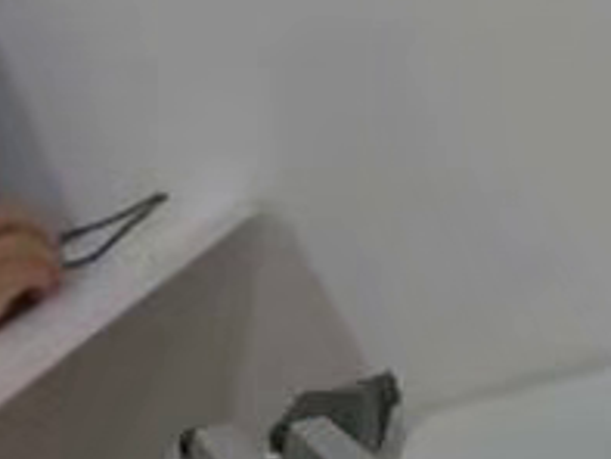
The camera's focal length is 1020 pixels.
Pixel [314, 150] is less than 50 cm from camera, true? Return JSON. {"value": false}
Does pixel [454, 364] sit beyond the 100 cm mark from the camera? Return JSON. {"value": false}
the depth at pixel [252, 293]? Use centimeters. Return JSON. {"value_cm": 82.9}
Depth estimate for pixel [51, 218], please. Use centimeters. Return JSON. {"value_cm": 87.2}
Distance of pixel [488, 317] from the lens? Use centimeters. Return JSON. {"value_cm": 76.6}
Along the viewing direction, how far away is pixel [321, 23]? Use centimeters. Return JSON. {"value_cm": 74.4}
